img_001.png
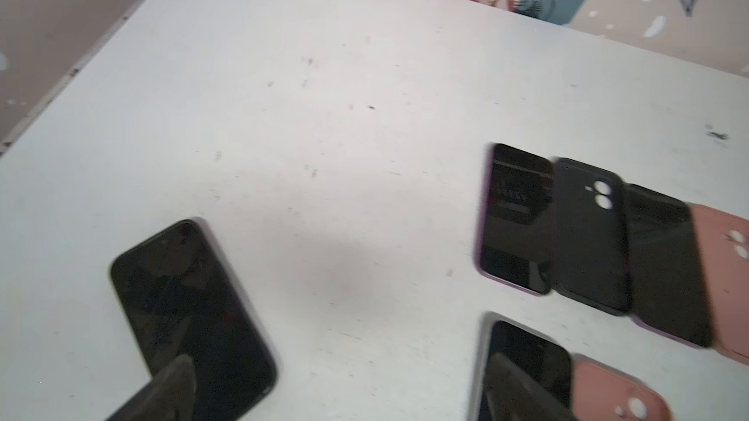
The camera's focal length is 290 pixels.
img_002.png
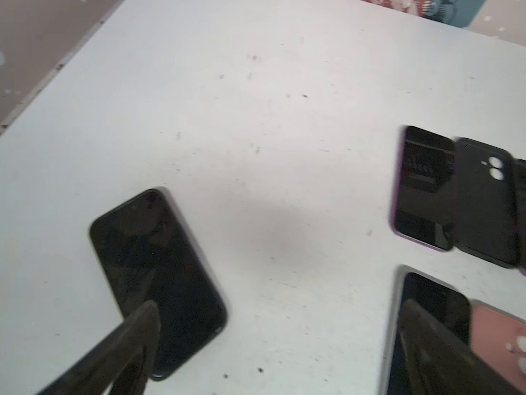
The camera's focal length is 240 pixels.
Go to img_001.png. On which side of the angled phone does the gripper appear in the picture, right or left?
Left
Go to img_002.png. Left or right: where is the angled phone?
Right
